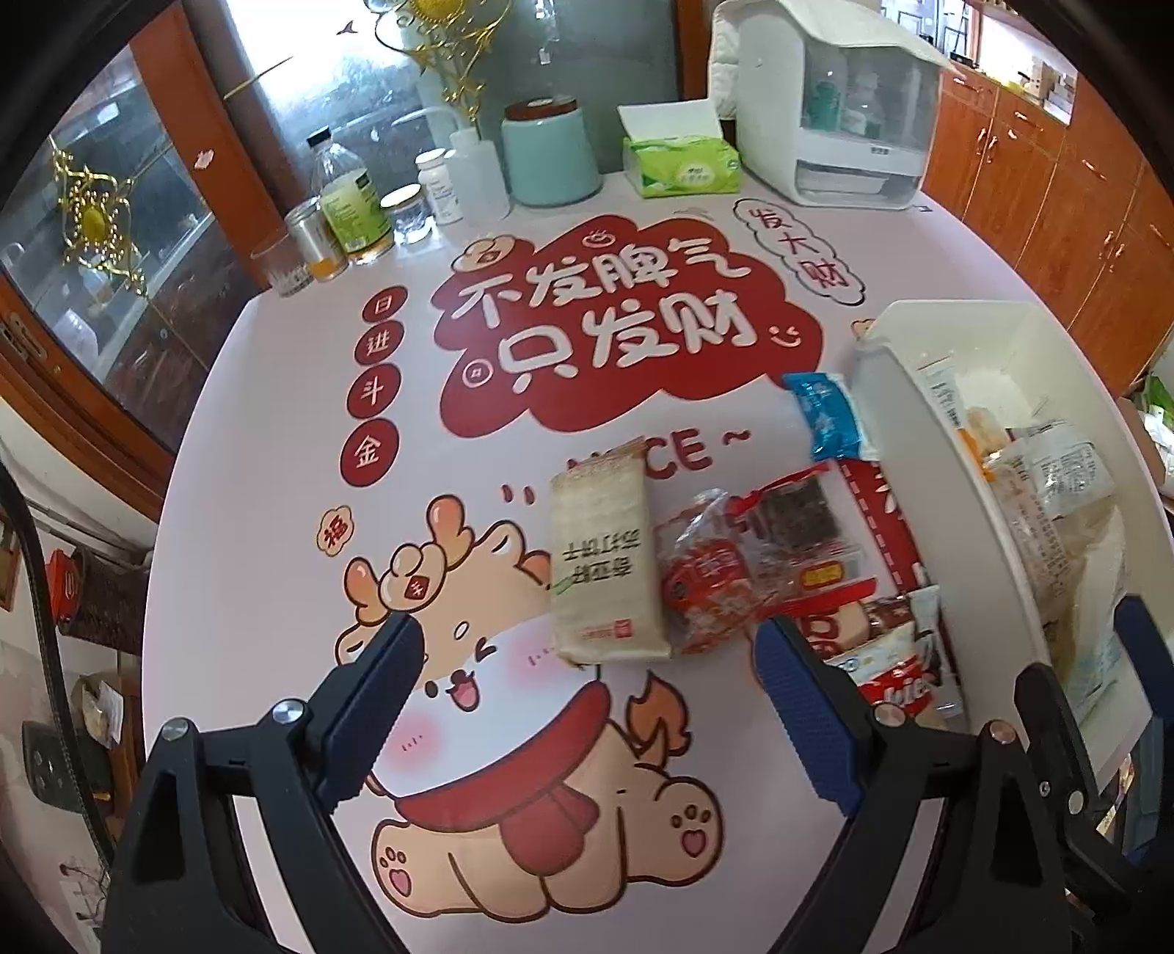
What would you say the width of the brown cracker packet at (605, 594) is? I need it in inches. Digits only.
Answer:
2.3
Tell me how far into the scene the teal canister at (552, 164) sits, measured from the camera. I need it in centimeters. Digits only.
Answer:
41.8
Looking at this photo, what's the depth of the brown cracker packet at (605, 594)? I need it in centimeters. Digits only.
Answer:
23.1
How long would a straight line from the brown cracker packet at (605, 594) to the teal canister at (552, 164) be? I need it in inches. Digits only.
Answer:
18.8
